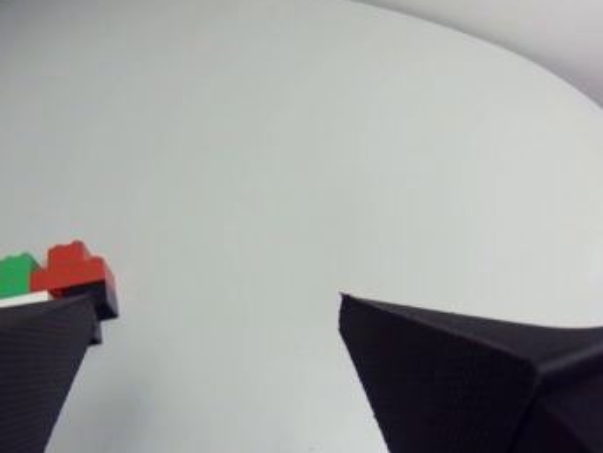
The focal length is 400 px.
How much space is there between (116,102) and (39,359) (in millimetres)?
420

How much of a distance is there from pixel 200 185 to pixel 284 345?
0.167 metres

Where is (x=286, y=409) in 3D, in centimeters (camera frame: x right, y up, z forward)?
(-0.6, -12.6, 25.6)

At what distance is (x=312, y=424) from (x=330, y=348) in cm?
5.7

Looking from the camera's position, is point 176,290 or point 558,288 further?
point 558,288

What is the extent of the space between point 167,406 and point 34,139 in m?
0.336

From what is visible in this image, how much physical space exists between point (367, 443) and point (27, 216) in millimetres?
354

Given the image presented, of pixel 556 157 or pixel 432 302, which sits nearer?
pixel 432 302

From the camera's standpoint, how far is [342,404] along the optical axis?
0.261 metres

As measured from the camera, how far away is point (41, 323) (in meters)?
0.073

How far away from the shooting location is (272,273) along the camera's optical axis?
0.316 metres

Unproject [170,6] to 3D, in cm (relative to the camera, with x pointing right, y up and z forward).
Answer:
(-20.8, 37.3, 57.5)

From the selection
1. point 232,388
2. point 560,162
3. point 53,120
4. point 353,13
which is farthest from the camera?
point 353,13

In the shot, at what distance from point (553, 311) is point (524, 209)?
0.116 meters

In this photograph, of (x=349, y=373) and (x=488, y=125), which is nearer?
(x=349, y=373)

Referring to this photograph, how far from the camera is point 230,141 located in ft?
1.294

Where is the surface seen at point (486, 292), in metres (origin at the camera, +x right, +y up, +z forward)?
(0.165, -0.058, 0.324)

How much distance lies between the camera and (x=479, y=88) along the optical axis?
19.87 inches

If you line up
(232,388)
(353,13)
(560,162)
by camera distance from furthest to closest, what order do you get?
(353,13), (560,162), (232,388)

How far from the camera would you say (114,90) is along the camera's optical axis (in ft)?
1.415

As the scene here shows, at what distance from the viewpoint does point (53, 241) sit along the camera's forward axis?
0.305m

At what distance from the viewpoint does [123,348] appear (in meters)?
0.264

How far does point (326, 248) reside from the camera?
33.4 centimetres
